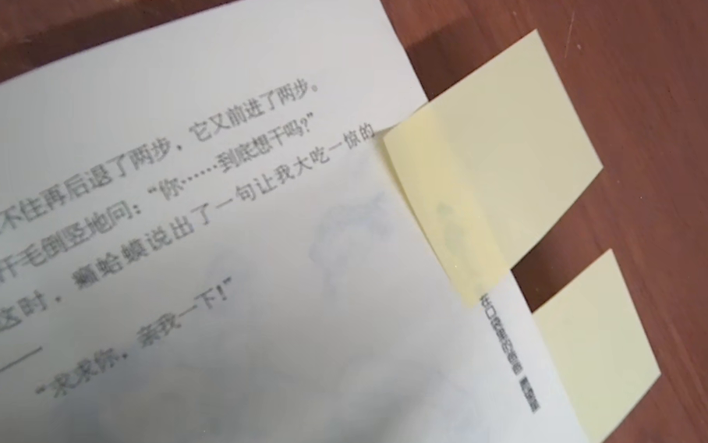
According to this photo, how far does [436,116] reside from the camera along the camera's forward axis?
0.152 metres

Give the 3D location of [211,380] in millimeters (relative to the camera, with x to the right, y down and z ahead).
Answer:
(-32, 35, 134)

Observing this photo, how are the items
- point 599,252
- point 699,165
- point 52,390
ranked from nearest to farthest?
point 52,390 < point 599,252 < point 699,165

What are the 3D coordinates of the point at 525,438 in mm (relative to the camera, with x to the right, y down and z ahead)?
(55, 64, 163)

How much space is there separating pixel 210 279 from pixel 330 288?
1.19 inches

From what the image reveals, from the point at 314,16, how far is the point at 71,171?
0.234 feet

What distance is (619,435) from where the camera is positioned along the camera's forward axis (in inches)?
7.92

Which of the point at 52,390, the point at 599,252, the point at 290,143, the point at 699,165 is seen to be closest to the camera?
the point at 52,390

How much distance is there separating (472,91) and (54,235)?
113mm

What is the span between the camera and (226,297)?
136 millimetres

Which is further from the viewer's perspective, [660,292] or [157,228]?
[660,292]

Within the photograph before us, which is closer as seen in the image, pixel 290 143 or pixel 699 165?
pixel 290 143

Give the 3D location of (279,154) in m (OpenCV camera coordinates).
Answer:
(-0.018, -0.017, 0.142)

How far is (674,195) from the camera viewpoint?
0.238m

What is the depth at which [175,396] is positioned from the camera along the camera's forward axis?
0.431ft

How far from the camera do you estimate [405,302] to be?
5.98 inches

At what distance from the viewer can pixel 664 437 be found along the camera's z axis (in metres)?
0.215

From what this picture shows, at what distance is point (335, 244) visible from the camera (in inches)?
5.76

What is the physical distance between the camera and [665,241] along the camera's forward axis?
0.757ft

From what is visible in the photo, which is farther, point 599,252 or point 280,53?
point 599,252

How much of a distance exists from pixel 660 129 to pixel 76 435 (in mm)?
255

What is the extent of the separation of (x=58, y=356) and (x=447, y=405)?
97 mm

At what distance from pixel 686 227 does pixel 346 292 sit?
19.4cm
